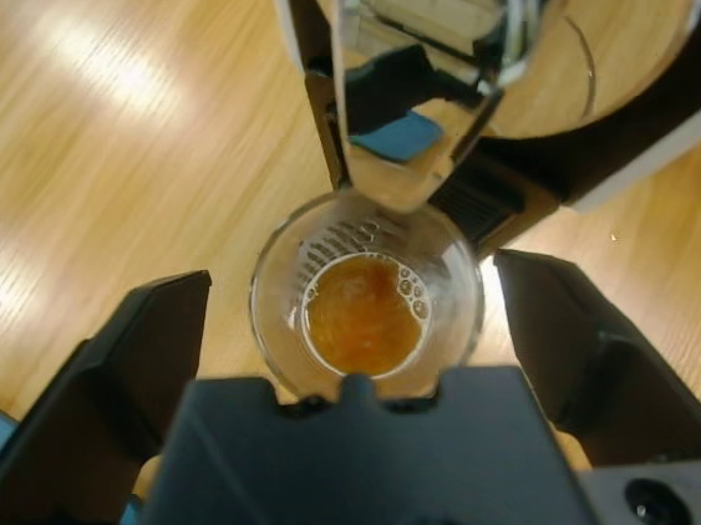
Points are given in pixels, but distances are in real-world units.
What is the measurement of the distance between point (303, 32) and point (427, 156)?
0.190 feet

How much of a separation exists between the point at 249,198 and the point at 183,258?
5.5cm

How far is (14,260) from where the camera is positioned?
0.229 m

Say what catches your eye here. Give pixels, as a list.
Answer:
- small clear glass (365, 351)

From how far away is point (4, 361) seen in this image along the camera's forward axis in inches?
8.43

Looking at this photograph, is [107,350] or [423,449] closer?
[423,449]

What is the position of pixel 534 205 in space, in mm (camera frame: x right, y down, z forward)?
(56, -17, 115)

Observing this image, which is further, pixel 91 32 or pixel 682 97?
pixel 91 32

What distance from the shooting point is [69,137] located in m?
0.249

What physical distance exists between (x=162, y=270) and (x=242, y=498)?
21.3 centimetres

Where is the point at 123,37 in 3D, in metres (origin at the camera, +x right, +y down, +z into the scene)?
(-0.157, -0.155, 0.267)

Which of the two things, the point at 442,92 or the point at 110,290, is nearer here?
the point at 442,92

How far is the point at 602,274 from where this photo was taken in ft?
0.734

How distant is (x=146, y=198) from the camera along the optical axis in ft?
0.781

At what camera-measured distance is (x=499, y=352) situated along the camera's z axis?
21.4cm

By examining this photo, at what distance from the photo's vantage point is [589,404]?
3.07 inches

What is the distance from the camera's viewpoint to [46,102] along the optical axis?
0.256 metres

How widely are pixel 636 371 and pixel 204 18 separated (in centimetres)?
31.6
